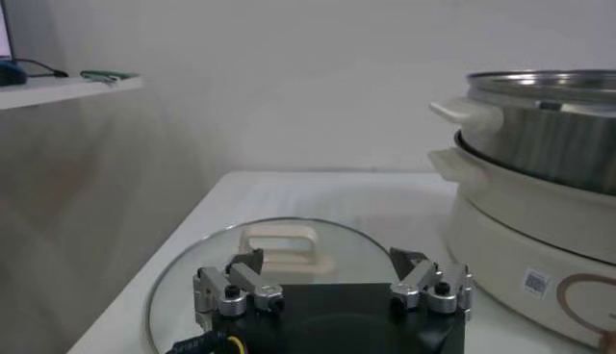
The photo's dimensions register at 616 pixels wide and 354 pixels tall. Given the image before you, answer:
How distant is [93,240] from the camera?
83.3 cm

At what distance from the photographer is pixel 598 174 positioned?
0.741 feet

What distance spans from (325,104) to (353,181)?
6.68 inches

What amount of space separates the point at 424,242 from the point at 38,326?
1.192 m

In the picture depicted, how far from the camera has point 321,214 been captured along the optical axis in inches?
20.53

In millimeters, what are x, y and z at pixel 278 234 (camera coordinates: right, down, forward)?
(-34, 57, 333)

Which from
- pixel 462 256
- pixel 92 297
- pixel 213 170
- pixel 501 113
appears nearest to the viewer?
pixel 501 113

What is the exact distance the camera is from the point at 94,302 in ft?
3.015

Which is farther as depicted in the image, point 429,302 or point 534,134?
point 534,134

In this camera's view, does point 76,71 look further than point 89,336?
Yes

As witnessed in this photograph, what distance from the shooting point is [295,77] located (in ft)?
2.108

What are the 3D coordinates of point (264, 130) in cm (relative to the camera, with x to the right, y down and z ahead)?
(-10.2, -10.8, 68.8)

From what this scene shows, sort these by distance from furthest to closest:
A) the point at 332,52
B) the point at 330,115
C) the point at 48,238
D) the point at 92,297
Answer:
1. the point at 92,297
2. the point at 48,238
3. the point at 330,115
4. the point at 332,52

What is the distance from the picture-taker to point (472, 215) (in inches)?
13.36

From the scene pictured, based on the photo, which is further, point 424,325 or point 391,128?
point 391,128

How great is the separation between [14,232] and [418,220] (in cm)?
102.4

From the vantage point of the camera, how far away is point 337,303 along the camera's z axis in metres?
0.155

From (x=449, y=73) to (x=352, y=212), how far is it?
0.344 metres

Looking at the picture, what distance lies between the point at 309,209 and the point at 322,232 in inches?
3.39

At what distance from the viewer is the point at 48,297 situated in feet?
3.031

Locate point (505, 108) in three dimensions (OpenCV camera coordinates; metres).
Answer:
(0.169, -0.062, 0.272)

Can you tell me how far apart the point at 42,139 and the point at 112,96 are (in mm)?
217

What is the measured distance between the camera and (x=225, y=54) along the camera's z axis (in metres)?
0.635
